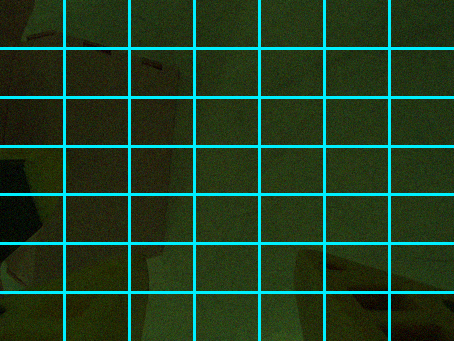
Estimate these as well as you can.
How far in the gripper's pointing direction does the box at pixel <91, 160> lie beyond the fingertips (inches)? ~4.6 in
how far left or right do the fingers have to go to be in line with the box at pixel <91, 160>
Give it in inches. 3.2 in left
